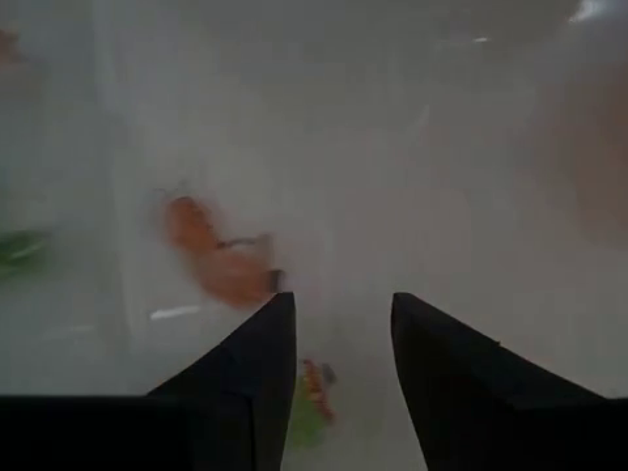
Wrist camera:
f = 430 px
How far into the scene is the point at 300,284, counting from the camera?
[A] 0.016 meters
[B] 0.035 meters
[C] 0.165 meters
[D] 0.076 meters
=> C
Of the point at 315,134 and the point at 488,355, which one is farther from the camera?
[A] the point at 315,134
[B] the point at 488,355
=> A
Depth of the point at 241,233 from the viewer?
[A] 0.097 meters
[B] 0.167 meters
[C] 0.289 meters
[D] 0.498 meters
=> B
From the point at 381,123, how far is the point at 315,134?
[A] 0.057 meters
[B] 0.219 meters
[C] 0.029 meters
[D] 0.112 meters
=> C
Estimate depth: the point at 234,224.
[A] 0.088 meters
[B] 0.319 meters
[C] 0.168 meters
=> C
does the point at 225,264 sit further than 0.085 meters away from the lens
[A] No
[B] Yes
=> B
